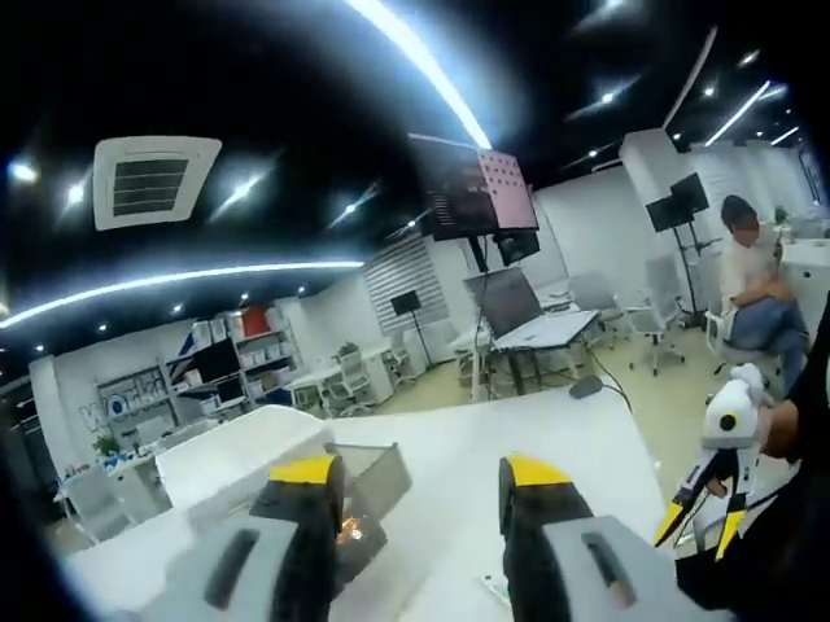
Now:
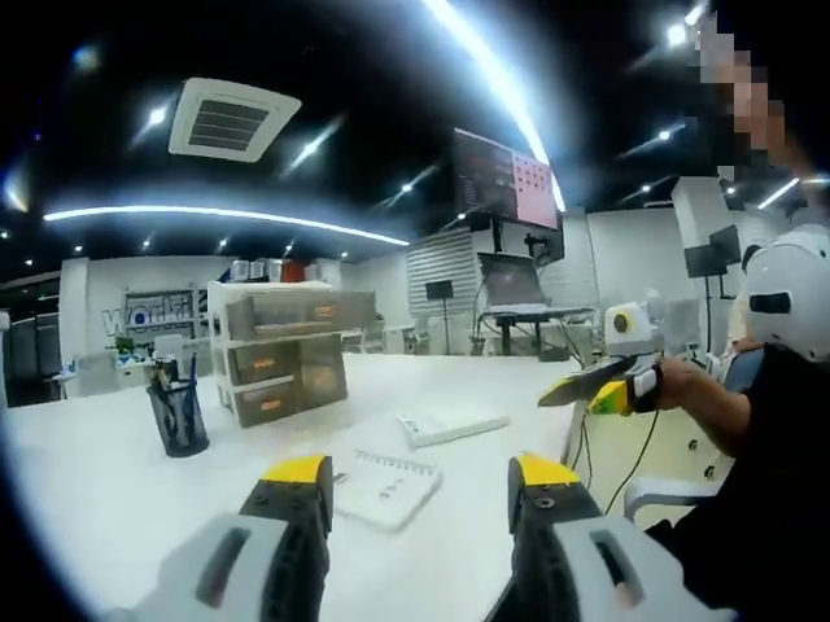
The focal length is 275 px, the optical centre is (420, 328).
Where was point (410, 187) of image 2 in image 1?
[357, 203]
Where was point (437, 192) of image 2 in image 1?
[385, 202]
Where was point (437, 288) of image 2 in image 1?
[403, 301]
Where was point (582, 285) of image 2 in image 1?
[549, 263]
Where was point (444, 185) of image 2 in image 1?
[390, 193]
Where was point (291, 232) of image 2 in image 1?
[242, 281]
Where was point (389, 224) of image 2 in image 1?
[342, 248]
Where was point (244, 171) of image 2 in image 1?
[179, 230]
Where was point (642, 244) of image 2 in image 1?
[600, 208]
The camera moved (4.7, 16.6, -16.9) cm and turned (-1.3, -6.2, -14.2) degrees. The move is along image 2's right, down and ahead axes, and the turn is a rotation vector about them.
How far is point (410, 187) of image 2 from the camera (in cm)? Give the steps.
Match in image 1: (357, 203)
Lens distortion: too large to triangulate
Estimated depth: about 349.8 cm
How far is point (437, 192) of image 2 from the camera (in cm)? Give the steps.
Match in image 1: (385, 202)
Lens distortion: too large to triangulate
Estimated depth: about 376.4 cm
